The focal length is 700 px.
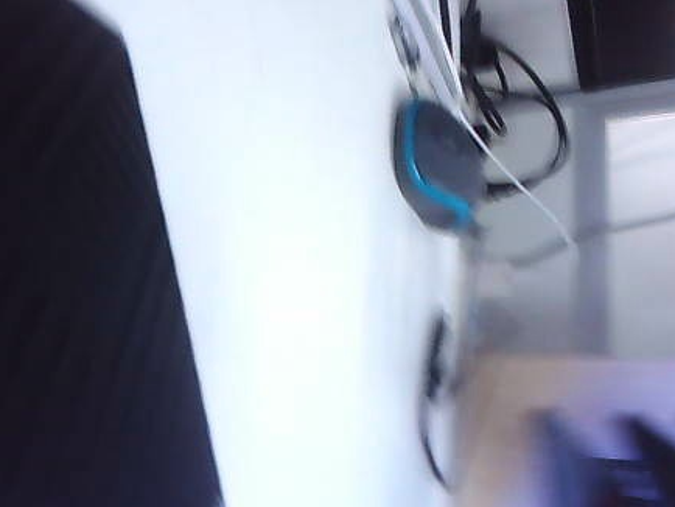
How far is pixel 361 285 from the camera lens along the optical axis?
0.342 metres

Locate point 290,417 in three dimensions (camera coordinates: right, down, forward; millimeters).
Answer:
(-18, 61, 259)

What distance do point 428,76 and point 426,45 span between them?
21 mm

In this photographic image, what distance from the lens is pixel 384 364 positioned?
37.2cm

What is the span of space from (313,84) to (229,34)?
0.069 metres

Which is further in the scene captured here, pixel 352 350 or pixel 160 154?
pixel 352 350

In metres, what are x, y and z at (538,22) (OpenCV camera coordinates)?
(0.189, -0.216, 0.683)

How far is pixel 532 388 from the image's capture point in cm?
60.8

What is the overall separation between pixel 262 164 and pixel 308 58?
6.9cm

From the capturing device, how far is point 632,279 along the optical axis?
72.2 cm

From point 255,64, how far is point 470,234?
1.502ft

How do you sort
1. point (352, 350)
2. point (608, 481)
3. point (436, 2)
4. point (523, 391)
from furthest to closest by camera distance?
point (523, 391) > point (436, 2) > point (608, 481) > point (352, 350)

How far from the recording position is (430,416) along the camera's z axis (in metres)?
0.451

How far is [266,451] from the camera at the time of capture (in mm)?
240

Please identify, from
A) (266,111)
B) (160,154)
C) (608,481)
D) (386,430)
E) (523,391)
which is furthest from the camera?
(523,391)

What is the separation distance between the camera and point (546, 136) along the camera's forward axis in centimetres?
75.9

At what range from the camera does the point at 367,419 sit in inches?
13.45

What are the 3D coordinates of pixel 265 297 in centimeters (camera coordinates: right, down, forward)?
(-2.5, 1.6, 24.6)

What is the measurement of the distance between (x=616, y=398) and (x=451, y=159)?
0.984 feet

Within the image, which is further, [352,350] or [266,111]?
[352,350]

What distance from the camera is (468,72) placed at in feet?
2.260

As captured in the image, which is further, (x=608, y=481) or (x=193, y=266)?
(x=608, y=481)

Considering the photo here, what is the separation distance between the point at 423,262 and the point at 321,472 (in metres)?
0.203
